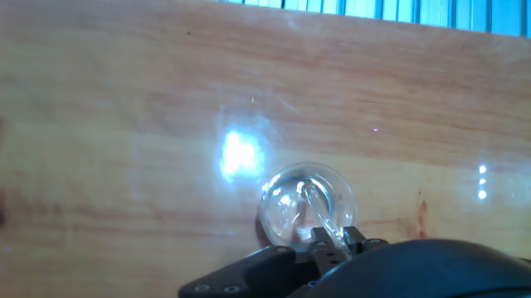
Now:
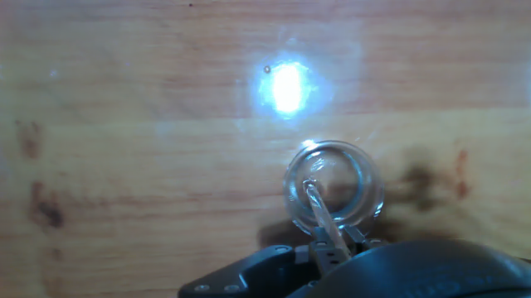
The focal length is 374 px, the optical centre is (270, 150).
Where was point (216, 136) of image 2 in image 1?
[193, 156]
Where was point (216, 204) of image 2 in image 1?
[181, 225]
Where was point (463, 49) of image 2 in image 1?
[427, 111]
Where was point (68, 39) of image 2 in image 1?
[61, 42]
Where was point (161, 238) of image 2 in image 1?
[113, 256]
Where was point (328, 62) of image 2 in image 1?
[310, 103]
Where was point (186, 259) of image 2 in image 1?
[136, 282]
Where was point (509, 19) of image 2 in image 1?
[467, 92]
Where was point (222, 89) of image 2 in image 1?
[206, 113]
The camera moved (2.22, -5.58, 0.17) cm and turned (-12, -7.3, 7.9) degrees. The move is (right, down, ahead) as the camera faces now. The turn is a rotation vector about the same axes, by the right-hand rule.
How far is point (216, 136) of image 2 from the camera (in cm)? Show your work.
Match in image 1: (193, 156)
Lens distortion: small
Corrected for the turn = (193, 156) rotated by (12, 7.3, -7.9) degrees = (237, 85)
Disparity in y = 85 - 136 = -51 px
Pixels from centre = 85 - 150 = -65 px
Depth = (focal length · move down - pixels from centre · move ahead) / disparity = (374 · (-5.58) - (-65) · 0.17) / (-51) = (-2086.92 - (-11.05)) / (-51) = -2075.87 / (-51) = 40.7 cm
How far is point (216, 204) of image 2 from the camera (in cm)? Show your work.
Match in image 1: (181, 225)
Lens distortion: small
Corrected for the turn = (181, 225) rotated by (12, 7.3, -7.9) degrees = (237, 153)
Disparity in y = 153 - 204 = -51 px
Pixels from centre = 153 - 150 = 3 px
Depth = (focal length · move down - pixels from centre · move ahead) / disparity = (374 · (-5.58) - 3 · 0.17) / (-51) = (-2086.92 - 0.51) / (-51) = -2087.43 / (-51) = 40.9 cm
